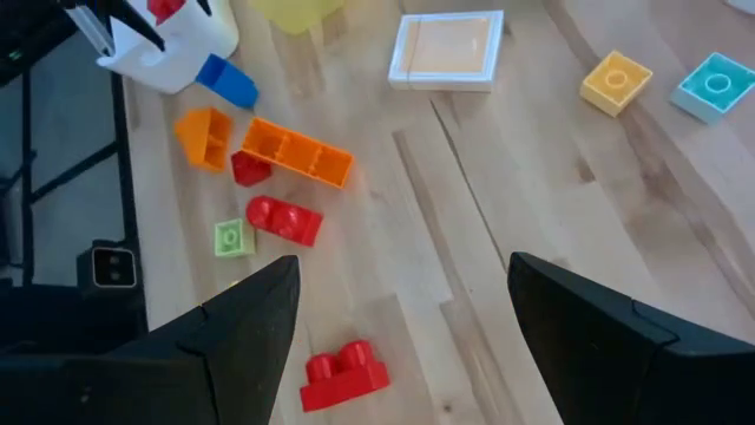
> From the tips of the fingers, how far is it to the yellow block at (615, 82)? Use millimeters. A rough figure will do. Number only.
255
> Along the approach axis only, how far from the fingertips to the teal block at (716, 86)? Use millimeters. A rough figure will do. Number only.
171
> How much space is there between your fingertips and the long orange block at (299, 152)? Use millimeters. A rough figure will do. Number only.
261
> How far is it, along the gripper's heading, from the fingertips to the green block at (234, 240)? Use millimeters. A rough figure will do. Number only.
234
> Estimate the distance from the fingertips to the red block at (283, 217). Use millimeters. A rough figure will do. Number only.
240
> How much reach is still needed along the approach axis to get level with the flat white card pack? Use millimeters. A rough figure will do. Number only.
261
> Is the teal block at (716, 86) rightward of where the gripper currently is? Write 1 for yes and 0 for no.
1
> how far should the hand go to the side and up or down to be in front of the flat white card pack
Use millimeters. A rough figure will do. Number only. Positive means right and down.
[+50, -68]
